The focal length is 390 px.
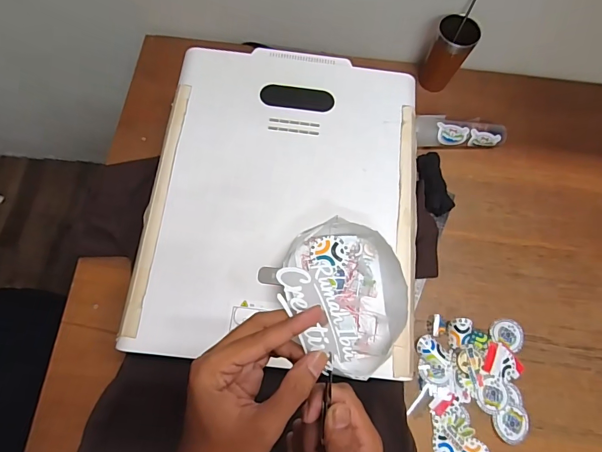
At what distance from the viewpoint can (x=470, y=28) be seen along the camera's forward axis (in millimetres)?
784

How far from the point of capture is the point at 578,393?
697 millimetres

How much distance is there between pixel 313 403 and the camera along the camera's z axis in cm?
30.9

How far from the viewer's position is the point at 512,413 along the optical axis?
67.2 cm

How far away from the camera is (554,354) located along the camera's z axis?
0.71 metres

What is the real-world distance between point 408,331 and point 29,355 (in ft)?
3.15

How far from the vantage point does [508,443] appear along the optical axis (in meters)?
0.66

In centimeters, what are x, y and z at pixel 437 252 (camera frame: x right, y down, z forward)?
(26.3, 5.1, 76.0)

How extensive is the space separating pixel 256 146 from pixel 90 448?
528 mm

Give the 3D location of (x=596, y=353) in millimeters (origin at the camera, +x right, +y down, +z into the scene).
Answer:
(539, 232, 725)

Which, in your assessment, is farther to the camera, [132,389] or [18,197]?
[18,197]

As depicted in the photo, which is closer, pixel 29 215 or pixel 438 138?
pixel 438 138

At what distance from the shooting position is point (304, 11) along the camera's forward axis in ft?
3.66

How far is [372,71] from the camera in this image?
686 mm

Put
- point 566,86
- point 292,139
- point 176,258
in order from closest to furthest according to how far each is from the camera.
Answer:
point 176,258 → point 292,139 → point 566,86

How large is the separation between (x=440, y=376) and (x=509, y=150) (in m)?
0.52

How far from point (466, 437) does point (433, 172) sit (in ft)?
1.57

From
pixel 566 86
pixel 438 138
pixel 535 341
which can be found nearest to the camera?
pixel 535 341

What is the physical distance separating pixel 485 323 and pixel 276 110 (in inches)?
21.01

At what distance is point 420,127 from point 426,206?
174 mm

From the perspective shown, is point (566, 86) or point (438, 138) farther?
point (566, 86)

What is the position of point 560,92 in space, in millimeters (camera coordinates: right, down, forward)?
(590, -304, 900)

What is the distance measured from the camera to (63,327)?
2.194ft
